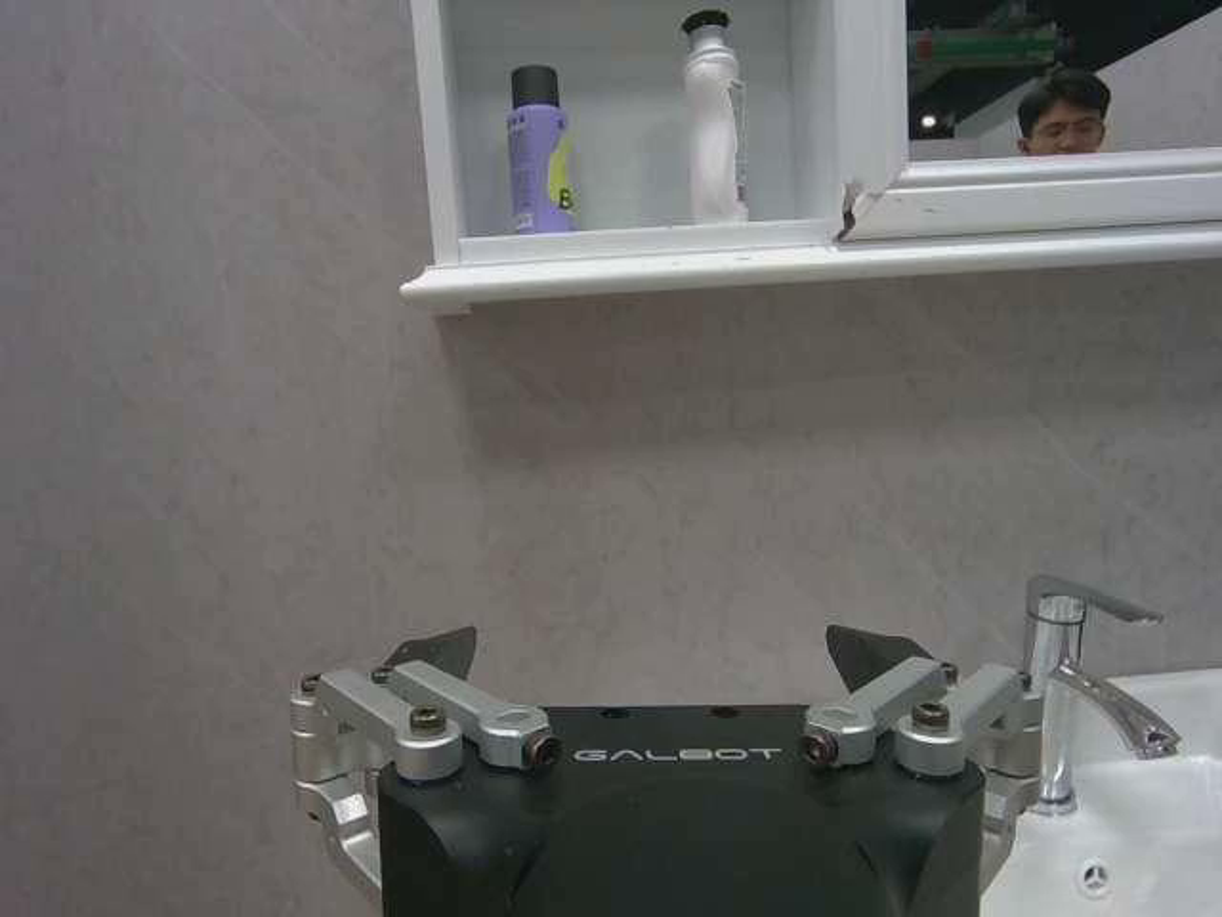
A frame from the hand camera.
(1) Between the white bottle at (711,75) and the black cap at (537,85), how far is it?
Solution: distance from the black cap at (537,85) to the white bottle at (711,75) is roughly 0.120m
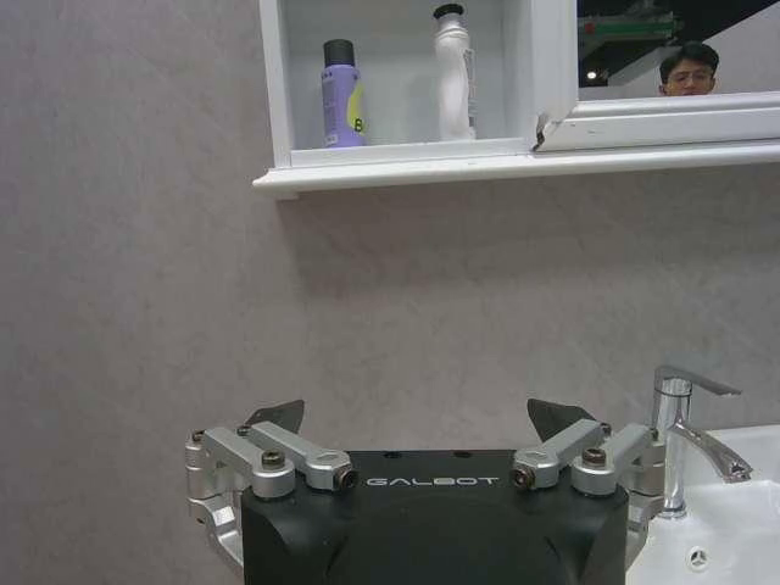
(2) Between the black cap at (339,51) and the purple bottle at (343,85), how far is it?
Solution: distance from the purple bottle at (343,85) to the black cap at (339,51) is roughly 0.038m
